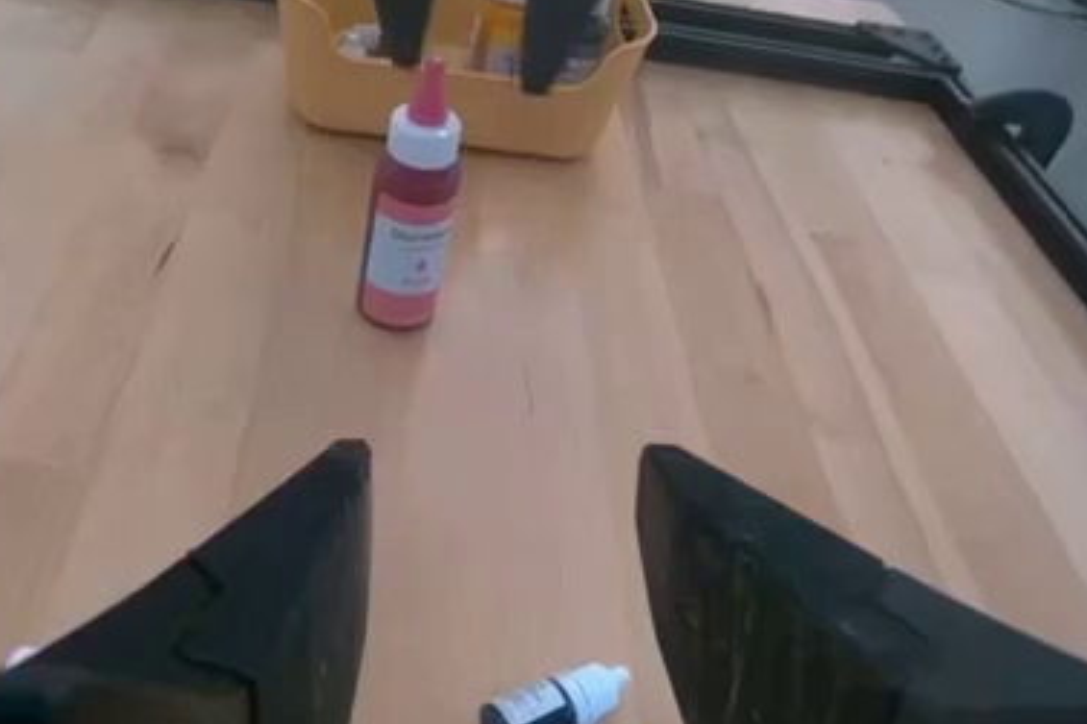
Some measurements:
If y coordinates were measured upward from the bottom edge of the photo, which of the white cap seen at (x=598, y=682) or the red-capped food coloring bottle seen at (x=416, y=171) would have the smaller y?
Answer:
the white cap
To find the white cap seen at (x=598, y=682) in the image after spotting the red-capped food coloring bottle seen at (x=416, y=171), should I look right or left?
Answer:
right
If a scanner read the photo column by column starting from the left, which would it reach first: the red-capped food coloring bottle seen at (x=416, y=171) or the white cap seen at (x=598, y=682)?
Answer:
the red-capped food coloring bottle
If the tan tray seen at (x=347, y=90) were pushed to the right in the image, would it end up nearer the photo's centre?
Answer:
yes
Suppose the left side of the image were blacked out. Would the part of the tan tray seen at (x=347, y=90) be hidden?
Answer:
yes
